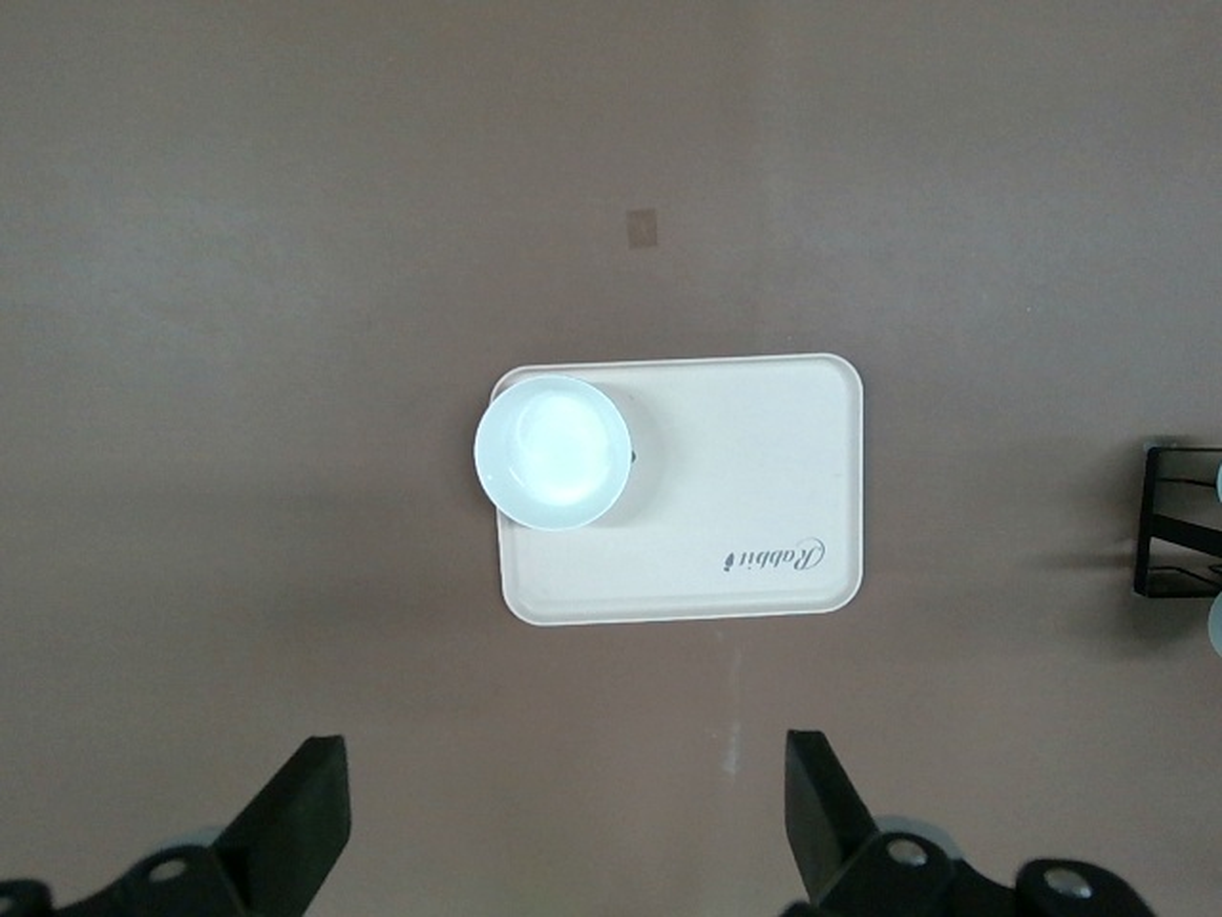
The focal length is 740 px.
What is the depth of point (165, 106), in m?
0.57
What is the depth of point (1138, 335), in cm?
60.9
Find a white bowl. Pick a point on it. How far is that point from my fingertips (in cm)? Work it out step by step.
Where the fingertips would meet: pixel (570, 746), depth: about 16.4 cm
White bowl: pixel (554, 444), depth: about 59.8 cm
Forward = object depth - fingertip depth = 59.8 - 16.4 = 43.4 cm
Right of the fingertips: about -4.0 cm
Down from the fingertips: about -8.1 cm
Straight-line distance = sqrt(forward^2 + right^2 + down^2) = sqrt(43.4^2 + (-4.0)^2 + (-8.1)^2) = 44.3 cm
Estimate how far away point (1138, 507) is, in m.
0.63
